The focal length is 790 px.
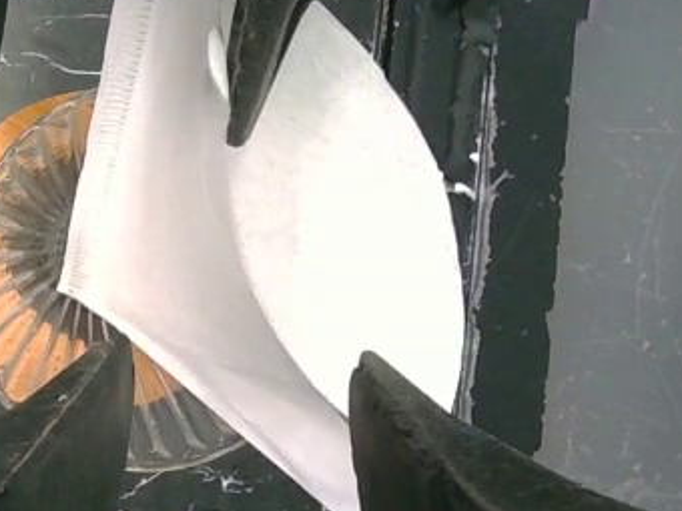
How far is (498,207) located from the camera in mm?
464

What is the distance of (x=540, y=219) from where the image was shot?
476mm

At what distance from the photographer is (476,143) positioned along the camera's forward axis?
1.521 ft

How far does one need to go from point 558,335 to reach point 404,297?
0.328 meters

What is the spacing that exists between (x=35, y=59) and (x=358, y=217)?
267mm

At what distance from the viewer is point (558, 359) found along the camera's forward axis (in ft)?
1.560

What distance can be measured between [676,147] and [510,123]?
12.3 centimetres

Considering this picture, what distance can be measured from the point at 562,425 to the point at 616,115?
19.1cm

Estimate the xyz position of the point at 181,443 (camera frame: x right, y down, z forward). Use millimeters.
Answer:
(-41, 49, 201)

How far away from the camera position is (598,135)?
1.630 ft

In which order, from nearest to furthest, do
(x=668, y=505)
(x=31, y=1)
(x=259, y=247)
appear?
(x=259, y=247)
(x=31, y=1)
(x=668, y=505)

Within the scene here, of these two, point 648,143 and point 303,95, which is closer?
point 303,95

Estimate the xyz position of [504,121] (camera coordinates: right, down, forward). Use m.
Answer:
(0.093, -0.078, 0.469)

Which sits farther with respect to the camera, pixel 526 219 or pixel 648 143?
pixel 648 143

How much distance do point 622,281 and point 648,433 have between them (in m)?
0.094

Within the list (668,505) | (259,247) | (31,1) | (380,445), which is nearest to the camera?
(380,445)

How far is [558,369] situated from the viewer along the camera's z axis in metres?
0.475

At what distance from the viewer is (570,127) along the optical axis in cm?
48.9

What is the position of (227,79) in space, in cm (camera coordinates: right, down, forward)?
(-2.1, -3.2, 14.1)

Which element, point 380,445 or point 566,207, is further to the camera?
point 566,207

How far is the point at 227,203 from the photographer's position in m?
0.155

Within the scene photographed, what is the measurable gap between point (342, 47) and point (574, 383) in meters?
0.365

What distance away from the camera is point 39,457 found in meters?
0.085
